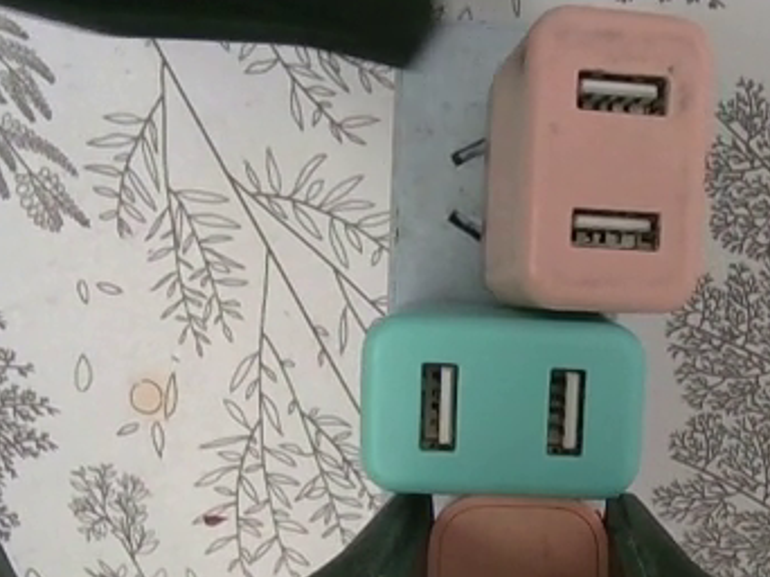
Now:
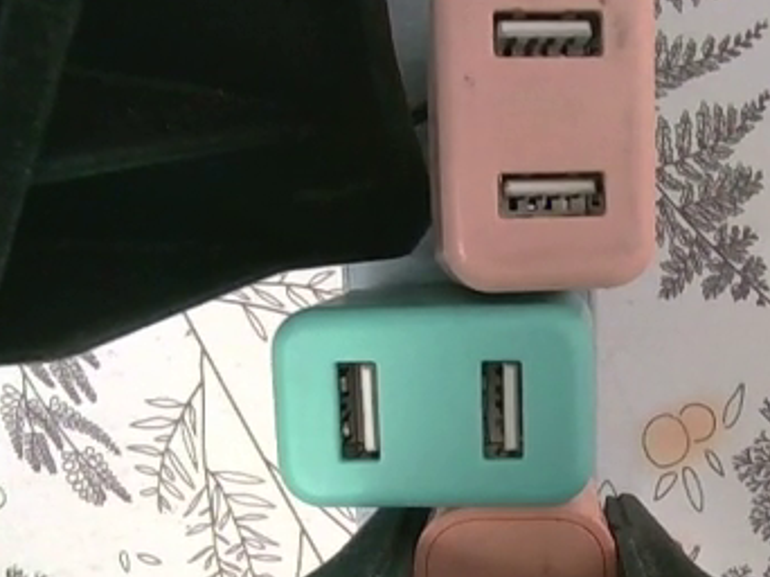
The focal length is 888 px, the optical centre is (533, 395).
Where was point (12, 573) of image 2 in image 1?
out of view
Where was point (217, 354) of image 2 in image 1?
[178, 65]
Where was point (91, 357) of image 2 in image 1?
[47, 73]
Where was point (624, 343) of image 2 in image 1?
hidden
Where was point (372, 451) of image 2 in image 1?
moved
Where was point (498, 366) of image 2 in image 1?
moved
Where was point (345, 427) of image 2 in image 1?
moved
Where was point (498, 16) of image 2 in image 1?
moved
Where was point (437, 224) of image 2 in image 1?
moved
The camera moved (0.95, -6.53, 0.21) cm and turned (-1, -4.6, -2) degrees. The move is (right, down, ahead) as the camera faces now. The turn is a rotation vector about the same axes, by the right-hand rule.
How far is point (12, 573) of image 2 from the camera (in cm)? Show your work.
In image 1: out of view, so can't triangulate
Estimated depth ≈ 19.6 cm
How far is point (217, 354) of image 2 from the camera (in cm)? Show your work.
In image 1: (178, 65)
Lens distortion: small
Corrected for the turn = (178, 65) rotated by (1, 4.6, 2) degrees = (268, 46)
Shift in y = 46 - 354 = -308 px
Pixels from centre = 46 - 395 = -349 px
Depth = (focal length * move down - pixels from centre * move ahead) / shift = (888 * (-6.53) - (-349) * 0.21) / (-308) = (-5798.64 - (-73.29)) / (-308) = -5725.35 / (-308) = 18.6 cm
